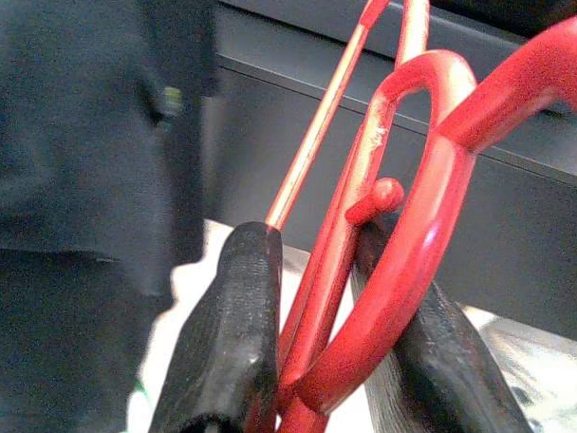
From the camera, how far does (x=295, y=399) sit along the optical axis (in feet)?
0.22

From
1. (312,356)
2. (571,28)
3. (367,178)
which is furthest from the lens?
(367,178)

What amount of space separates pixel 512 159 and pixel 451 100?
1.870 feet

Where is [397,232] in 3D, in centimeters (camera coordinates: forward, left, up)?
(5.6, -1.6, -0.2)

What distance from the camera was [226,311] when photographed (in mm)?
61

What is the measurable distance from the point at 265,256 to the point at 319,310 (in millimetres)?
16

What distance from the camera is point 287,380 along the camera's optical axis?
71mm

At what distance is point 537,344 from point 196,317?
119.7 centimetres

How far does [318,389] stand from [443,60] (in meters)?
0.06

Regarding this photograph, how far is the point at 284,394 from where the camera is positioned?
70 millimetres

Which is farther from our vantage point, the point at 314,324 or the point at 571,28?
the point at 314,324

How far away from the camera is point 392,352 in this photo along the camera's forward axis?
2.39 inches

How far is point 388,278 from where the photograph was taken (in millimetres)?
55

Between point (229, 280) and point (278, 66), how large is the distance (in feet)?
1.73

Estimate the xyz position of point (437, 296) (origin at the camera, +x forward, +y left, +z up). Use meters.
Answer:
(0.064, -0.025, -0.013)

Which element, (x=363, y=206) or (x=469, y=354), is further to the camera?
(x=363, y=206)

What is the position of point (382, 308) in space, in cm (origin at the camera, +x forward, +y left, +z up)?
(5.6, -1.4, -1.3)

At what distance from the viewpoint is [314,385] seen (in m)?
0.06

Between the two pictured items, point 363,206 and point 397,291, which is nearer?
point 397,291

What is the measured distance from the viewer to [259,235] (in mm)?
86

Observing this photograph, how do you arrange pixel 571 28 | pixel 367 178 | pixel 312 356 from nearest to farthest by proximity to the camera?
pixel 571 28, pixel 312 356, pixel 367 178

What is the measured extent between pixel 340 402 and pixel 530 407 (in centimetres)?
108.0

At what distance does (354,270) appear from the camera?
8.8 cm
